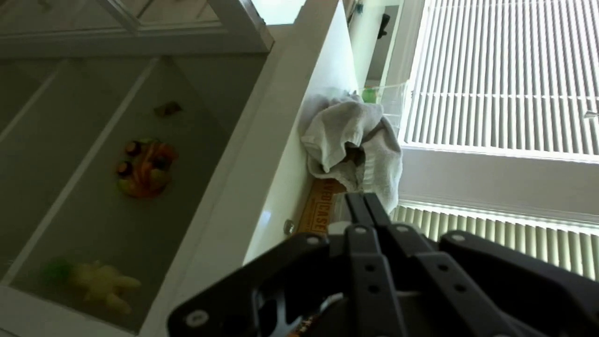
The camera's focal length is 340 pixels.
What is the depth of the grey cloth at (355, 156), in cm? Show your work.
Actual span ≈ 13.1 cm
Edges: (342, 184), (381, 106)
Span in the image = √((381 - 342)² + (184 - 106)²) = 87 px
Depth = focal length · actual span / span in the image = 340 · 13.1 / 87 = 51.2 cm
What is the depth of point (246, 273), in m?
0.103
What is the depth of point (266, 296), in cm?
9.7
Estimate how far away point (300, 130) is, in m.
0.463
